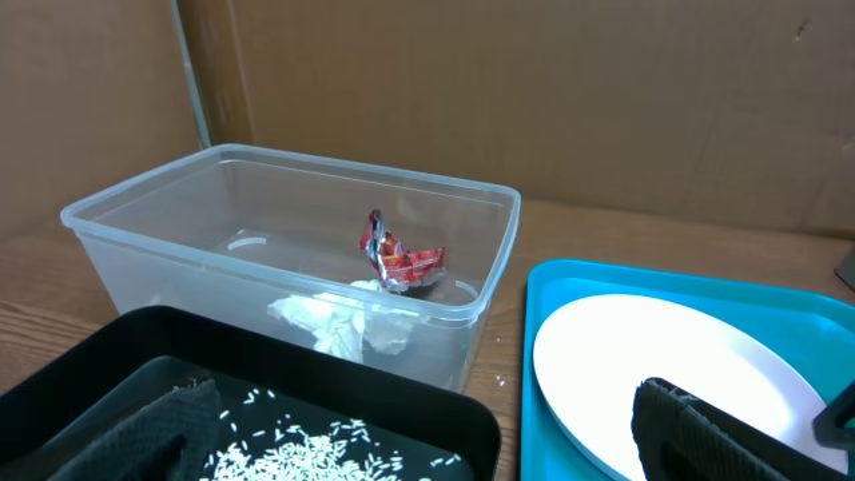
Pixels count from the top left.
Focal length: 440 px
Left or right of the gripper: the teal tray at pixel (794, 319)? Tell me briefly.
The teal tray is positioned to the gripper's right.
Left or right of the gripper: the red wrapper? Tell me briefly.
The red wrapper is positioned to the gripper's left.
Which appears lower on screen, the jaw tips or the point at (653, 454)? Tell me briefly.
The point at (653, 454) is lower in the image.
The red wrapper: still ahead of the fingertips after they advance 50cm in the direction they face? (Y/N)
N.
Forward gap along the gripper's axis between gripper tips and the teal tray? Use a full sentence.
The remaining forward travel before the fingers are even with the teal tray is 25.1cm.
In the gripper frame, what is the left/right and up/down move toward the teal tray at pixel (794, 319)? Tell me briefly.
It's 33.4cm right and 16.5cm down in the gripper's frame.
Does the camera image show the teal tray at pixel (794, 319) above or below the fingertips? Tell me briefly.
In the camera image, the teal tray at pixel (794, 319) is above the fingertips.
